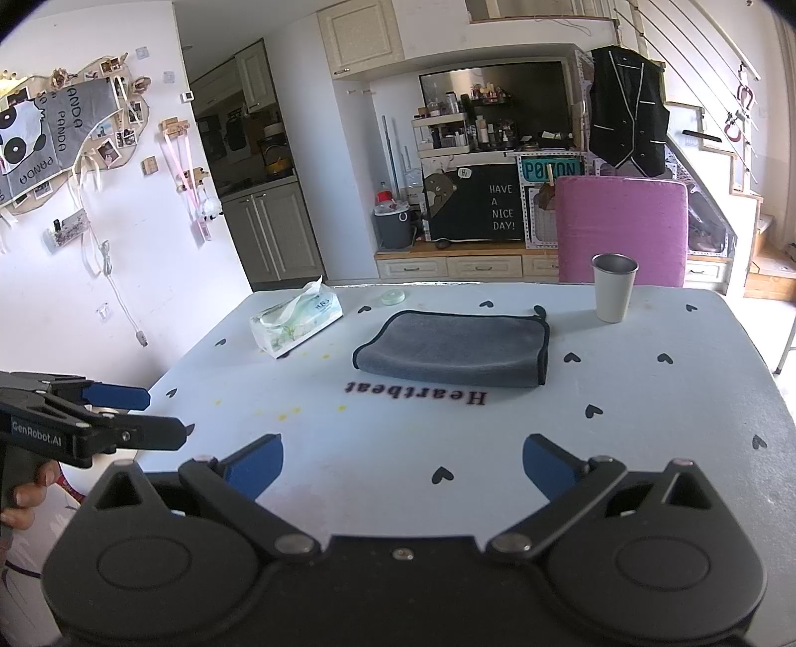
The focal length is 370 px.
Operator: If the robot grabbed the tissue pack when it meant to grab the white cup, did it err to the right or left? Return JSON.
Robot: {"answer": "left"}
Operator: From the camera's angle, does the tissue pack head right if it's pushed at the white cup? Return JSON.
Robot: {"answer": "yes"}
